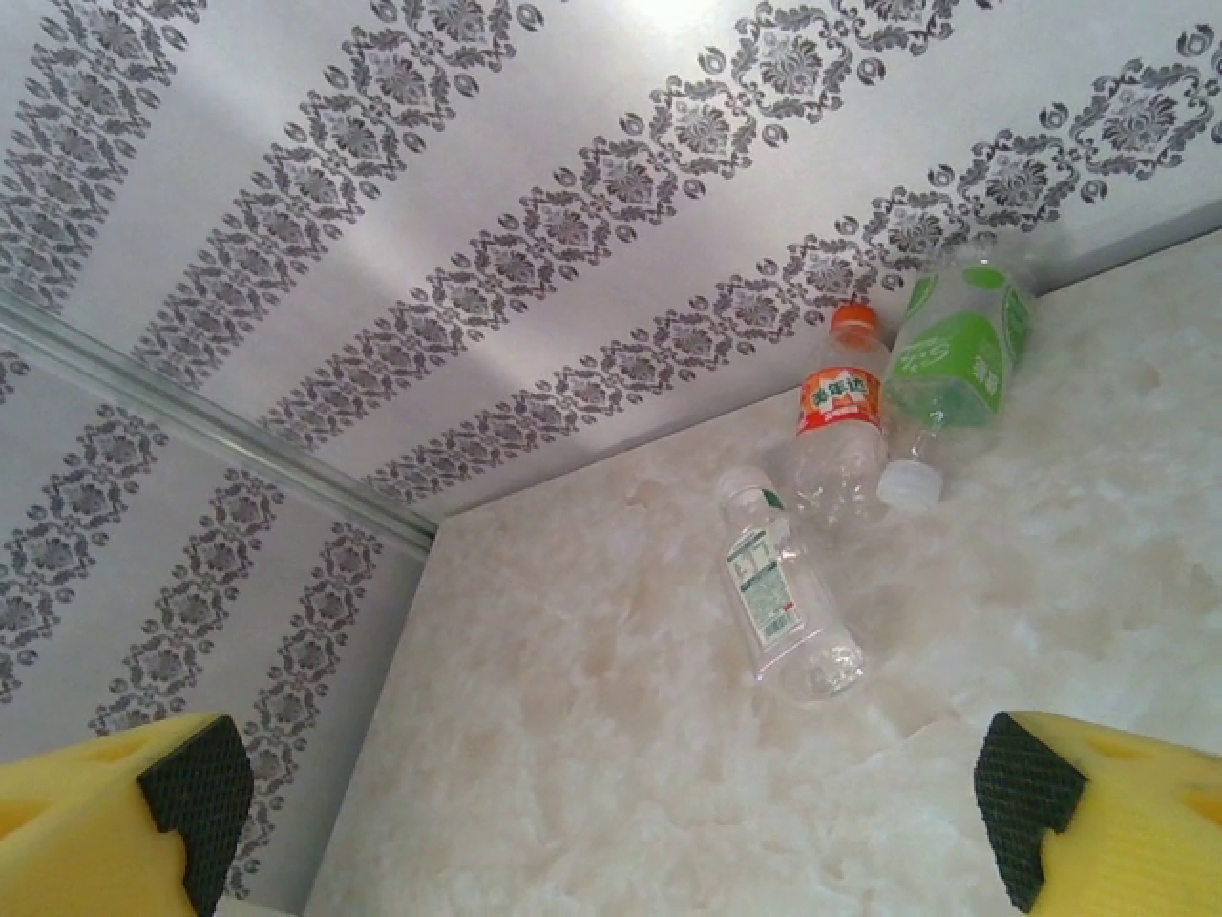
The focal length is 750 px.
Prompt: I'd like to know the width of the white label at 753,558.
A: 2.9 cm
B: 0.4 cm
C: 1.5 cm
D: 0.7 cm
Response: A

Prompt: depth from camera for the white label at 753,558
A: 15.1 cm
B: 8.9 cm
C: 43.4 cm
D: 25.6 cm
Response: C

